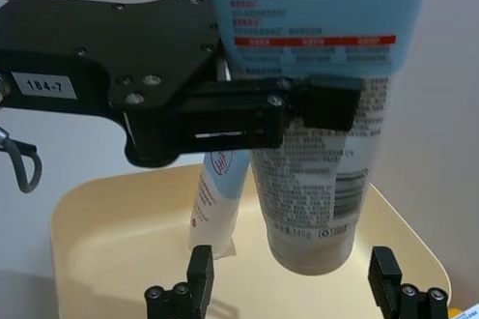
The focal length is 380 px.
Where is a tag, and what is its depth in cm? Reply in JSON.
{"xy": [43, 84], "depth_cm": 13.2}
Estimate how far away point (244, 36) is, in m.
0.124
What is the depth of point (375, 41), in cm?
12.0
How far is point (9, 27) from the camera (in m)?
0.133
